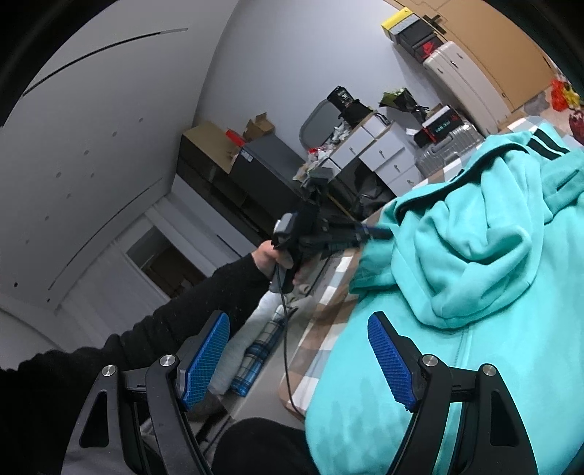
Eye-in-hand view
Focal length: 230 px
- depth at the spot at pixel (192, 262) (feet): 10.7
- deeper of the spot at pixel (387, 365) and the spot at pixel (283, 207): spot at pixel (283, 207)
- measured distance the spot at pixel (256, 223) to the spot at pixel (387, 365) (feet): 9.2
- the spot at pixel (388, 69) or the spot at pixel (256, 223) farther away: spot at pixel (256, 223)
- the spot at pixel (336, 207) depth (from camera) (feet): 6.8
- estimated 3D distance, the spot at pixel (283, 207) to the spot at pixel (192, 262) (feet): 6.3
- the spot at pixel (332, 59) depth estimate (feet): 4.5
